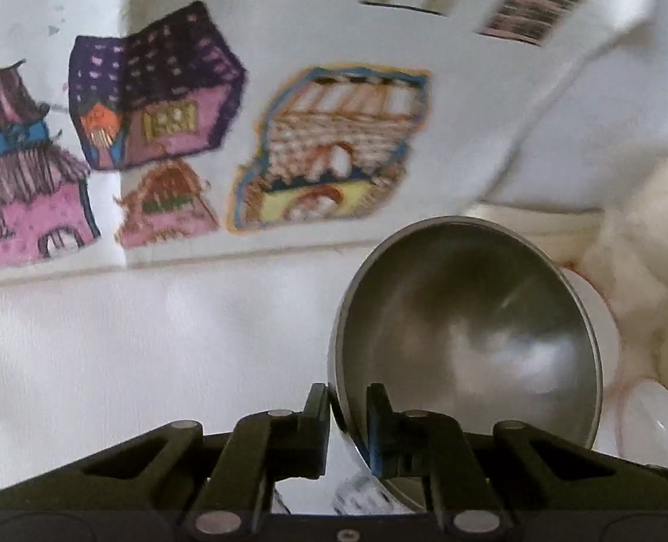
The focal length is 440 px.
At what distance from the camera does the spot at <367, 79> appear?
About 6.3 in
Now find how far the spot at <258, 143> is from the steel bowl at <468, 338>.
About 4.7 in
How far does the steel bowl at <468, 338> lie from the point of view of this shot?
About 7.0 in
